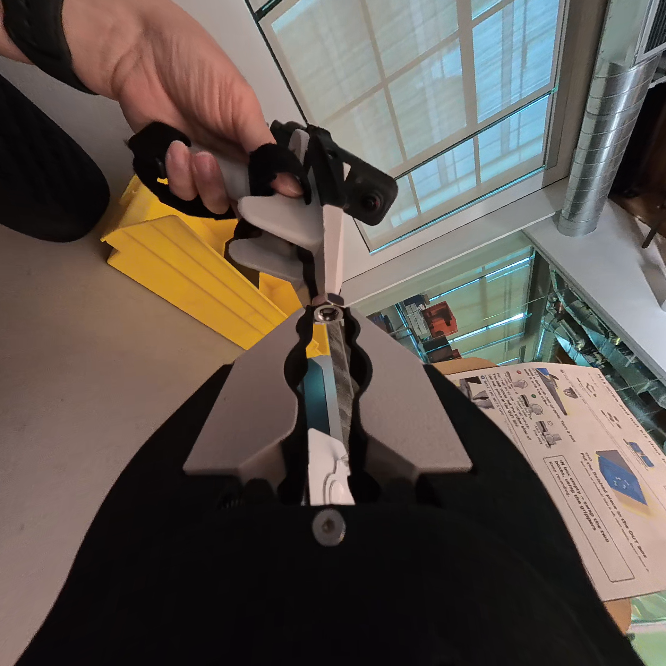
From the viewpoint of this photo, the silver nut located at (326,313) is 0.5 ft away.
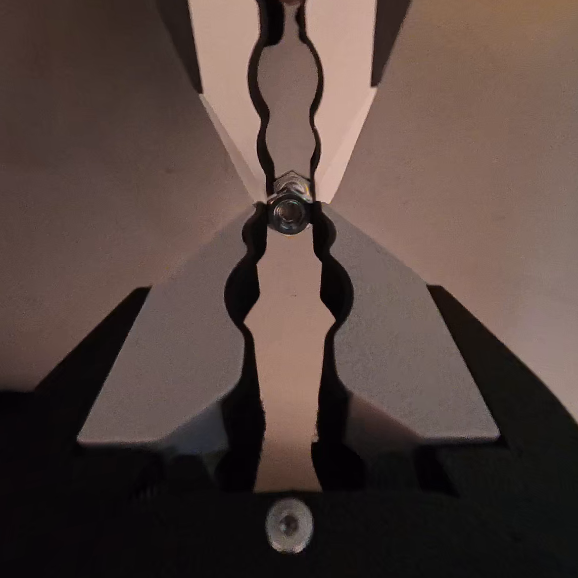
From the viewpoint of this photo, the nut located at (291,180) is 0.5 ft away.
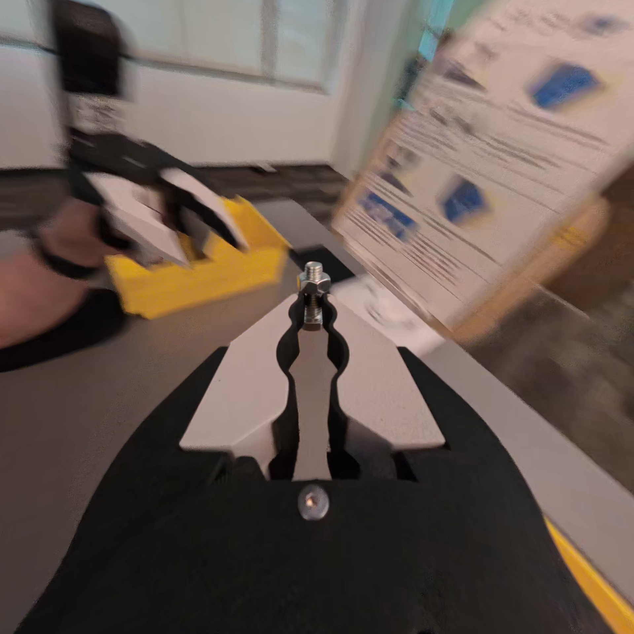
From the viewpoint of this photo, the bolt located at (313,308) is 0.5 ft away.
